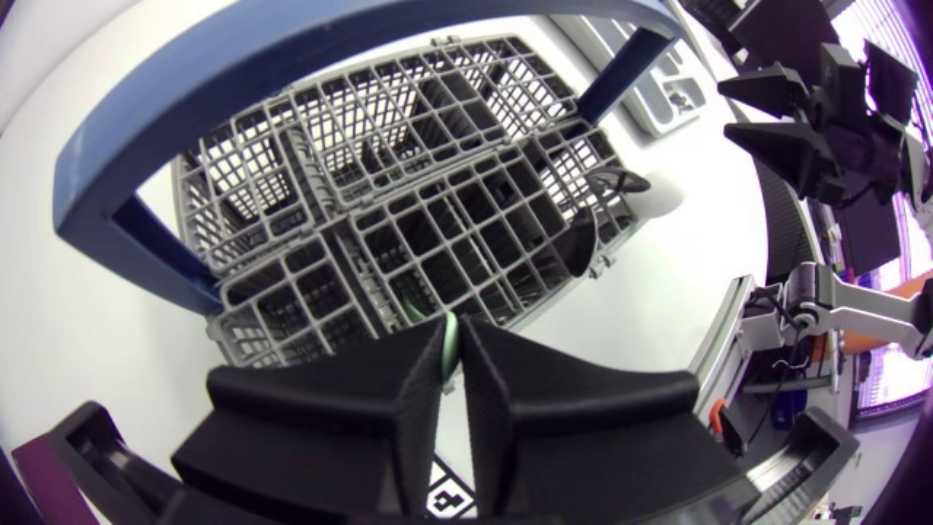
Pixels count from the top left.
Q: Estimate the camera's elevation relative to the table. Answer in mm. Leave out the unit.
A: 243
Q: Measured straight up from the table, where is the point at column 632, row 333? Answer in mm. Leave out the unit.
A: 0
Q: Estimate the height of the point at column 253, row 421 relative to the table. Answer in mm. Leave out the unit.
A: 194
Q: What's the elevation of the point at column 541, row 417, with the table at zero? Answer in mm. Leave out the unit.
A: 207
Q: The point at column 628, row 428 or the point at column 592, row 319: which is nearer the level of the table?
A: point at column 592, row 319
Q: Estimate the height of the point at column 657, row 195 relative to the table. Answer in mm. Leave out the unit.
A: 142
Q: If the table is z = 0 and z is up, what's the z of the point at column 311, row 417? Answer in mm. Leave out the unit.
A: 199
